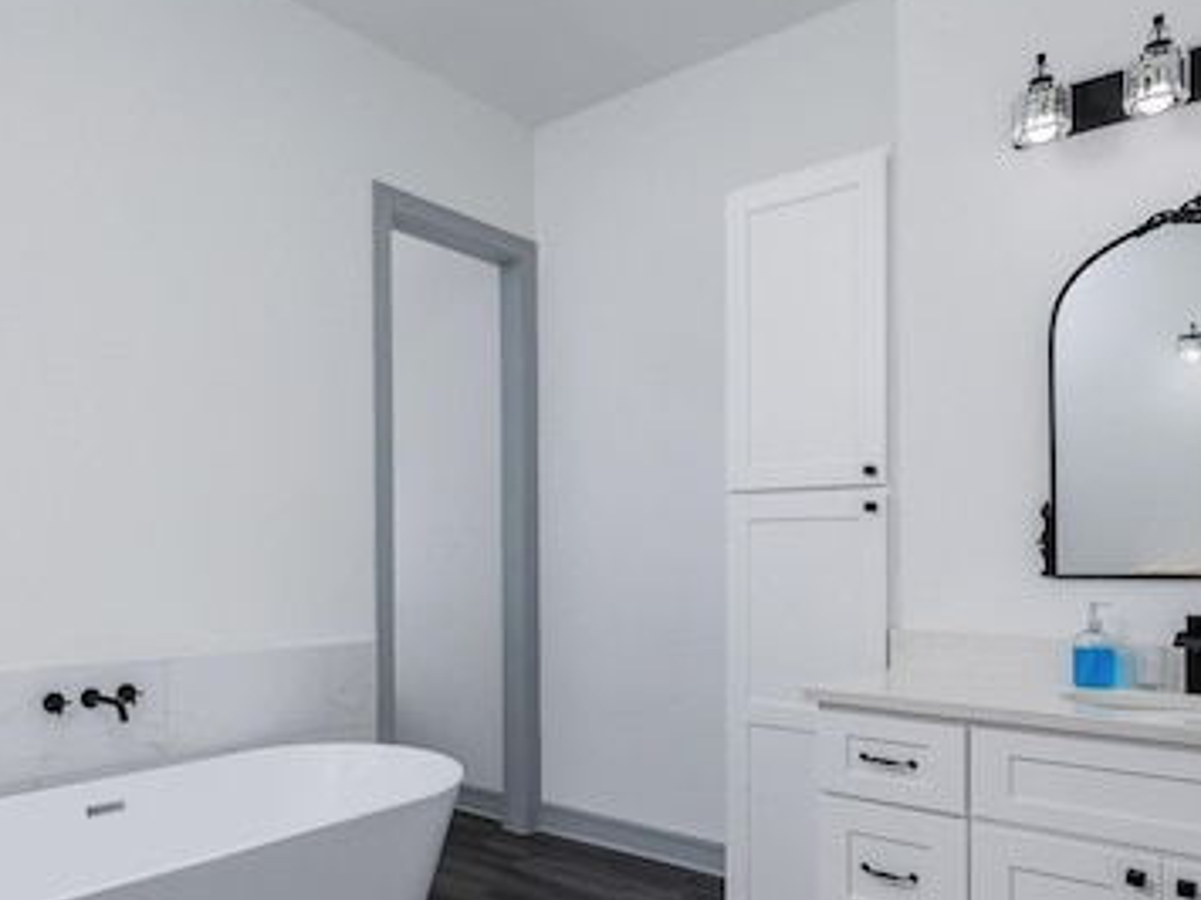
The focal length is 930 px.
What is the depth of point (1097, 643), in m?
1.955
